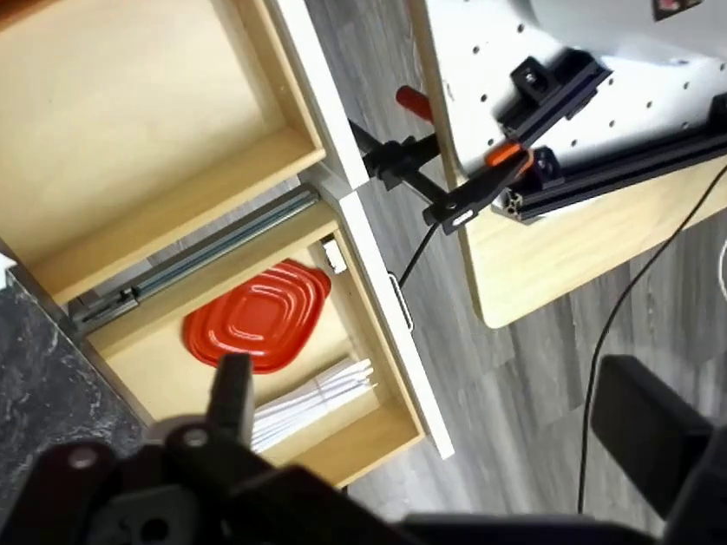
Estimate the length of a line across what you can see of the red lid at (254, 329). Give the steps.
True size: about 17.9 cm
Edges: (201, 360), (330, 286)
Size in pixels = sqrt((330 - 201)^2 + (360 - 286)^2) = 149 px
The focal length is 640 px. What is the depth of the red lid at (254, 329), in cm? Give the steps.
Distance = focal length * true size / size in pixels = 640 * 17.9 / 149 = 76.9 cm
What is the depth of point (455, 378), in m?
2.07
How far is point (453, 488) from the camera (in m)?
2.39
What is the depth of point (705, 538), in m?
0.08
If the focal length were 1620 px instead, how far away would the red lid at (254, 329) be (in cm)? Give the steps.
Distance = focal length * true size / size in pixels = 1620 * 17.9 / 149 = 194.6 cm
